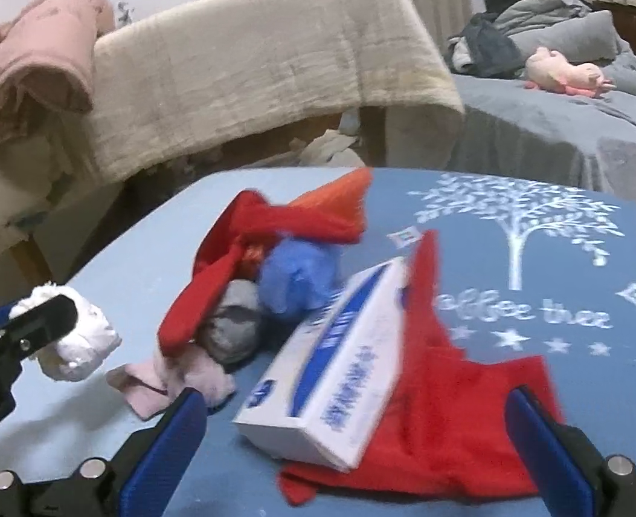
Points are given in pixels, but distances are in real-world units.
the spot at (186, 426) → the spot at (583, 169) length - 79.1 centimetres
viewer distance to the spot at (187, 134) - 60.8 centimetres
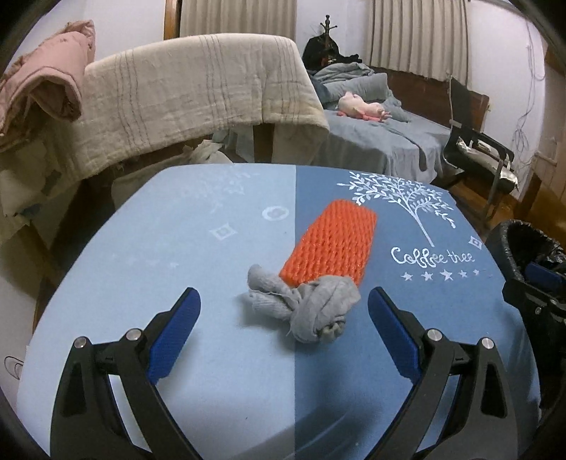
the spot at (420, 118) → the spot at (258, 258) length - 245.7 centimetres
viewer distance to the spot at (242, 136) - 165.1 centimetres
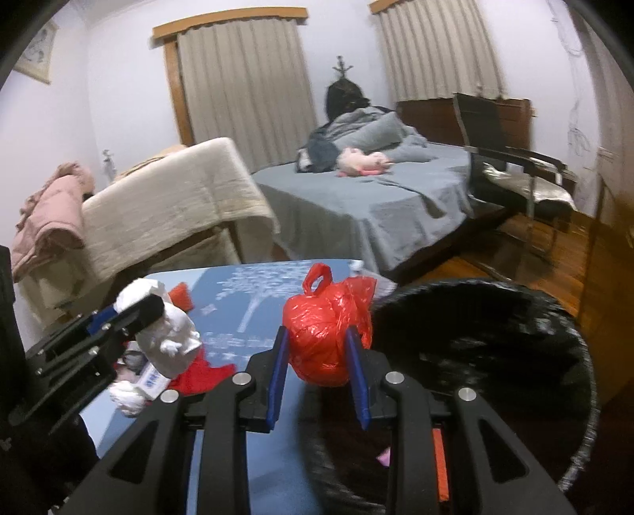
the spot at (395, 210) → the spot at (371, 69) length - 306.2 centimetres
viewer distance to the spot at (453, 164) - 124.6 centimetres
